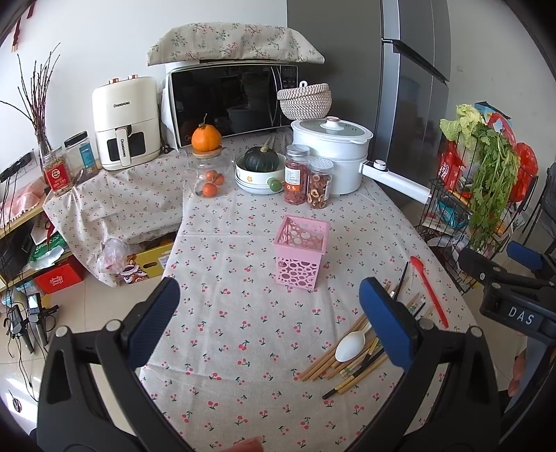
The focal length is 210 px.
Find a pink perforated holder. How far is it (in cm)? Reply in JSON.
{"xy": [294, 263], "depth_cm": 32.2}
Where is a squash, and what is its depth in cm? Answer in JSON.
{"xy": [205, 138], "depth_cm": 50.3}
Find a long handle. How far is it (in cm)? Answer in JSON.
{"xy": [425, 281], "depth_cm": 33.2}
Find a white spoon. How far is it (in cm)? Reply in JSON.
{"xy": [352, 344], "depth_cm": 24.5}
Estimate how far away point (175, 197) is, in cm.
69.6
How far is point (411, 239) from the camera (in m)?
0.43
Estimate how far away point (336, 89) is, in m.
0.73
